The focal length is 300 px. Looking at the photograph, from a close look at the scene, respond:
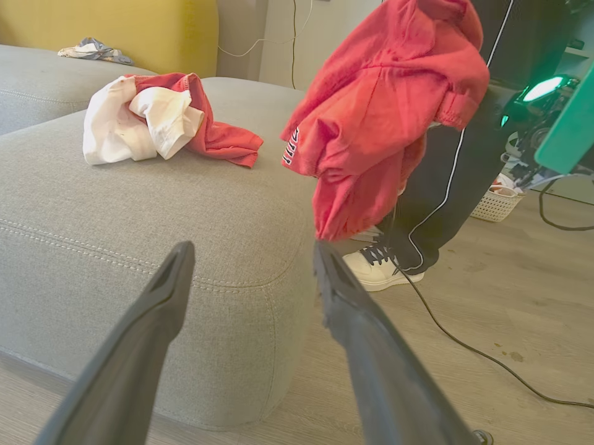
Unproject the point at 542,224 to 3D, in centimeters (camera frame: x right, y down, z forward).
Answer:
(108.9, 0.6, 144.7)

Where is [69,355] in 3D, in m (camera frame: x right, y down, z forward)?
(-0.277, 0.163, 0.341)

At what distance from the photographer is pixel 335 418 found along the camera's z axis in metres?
0.54

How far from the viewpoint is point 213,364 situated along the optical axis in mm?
310

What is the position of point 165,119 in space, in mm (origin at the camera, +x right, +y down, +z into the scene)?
(-163, -128, 357)

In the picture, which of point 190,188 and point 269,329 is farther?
point 190,188

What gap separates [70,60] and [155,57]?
0.30 metres

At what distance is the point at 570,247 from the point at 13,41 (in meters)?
2.42

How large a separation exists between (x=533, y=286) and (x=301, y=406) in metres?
0.89

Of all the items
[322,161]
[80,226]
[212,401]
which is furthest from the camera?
[212,401]

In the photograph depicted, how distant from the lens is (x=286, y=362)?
0.37 m

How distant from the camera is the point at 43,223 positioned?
29.1 centimetres

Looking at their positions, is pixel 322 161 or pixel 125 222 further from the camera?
pixel 125 222

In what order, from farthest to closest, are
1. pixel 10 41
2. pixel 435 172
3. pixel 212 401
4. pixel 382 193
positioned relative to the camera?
pixel 10 41
pixel 435 172
pixel 212 401
pixel 382 193

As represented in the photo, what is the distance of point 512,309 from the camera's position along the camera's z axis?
90.7 cm

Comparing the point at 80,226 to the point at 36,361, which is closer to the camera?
the point at 80,226

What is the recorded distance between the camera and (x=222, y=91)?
0.87 metres

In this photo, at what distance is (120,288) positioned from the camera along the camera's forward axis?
0.29 meters

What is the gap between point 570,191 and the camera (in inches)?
69.09

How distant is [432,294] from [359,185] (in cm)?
77.3

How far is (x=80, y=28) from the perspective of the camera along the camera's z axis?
1.04 m

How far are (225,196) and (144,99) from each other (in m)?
0.16

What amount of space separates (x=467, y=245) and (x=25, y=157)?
1264 mm
